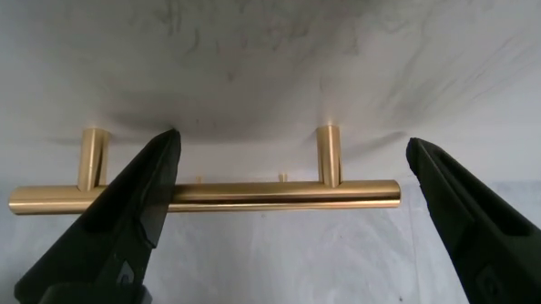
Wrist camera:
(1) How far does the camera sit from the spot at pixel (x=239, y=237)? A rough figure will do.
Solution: ~50 centimeters
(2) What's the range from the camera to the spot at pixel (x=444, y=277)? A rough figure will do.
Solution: ~50 centimeters
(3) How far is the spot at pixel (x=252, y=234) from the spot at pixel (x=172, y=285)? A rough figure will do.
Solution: ~15 centimeters
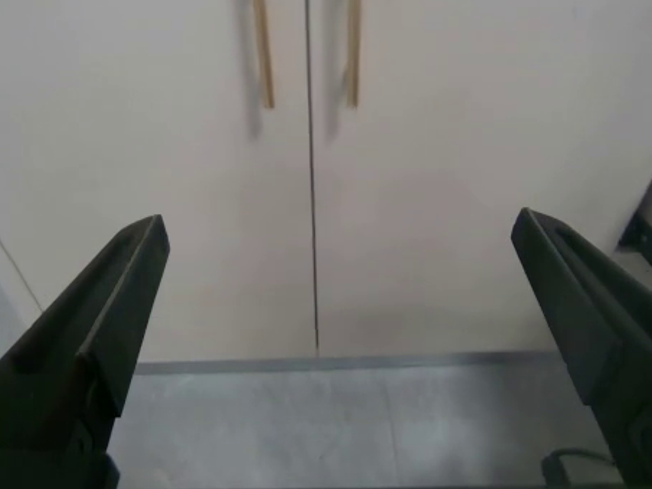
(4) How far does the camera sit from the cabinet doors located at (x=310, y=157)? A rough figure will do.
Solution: ~50 centimeters
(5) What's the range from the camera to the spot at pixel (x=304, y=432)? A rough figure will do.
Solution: ~75 centimeters
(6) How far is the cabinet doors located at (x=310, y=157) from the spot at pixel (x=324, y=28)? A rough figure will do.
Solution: ~13 centimeters
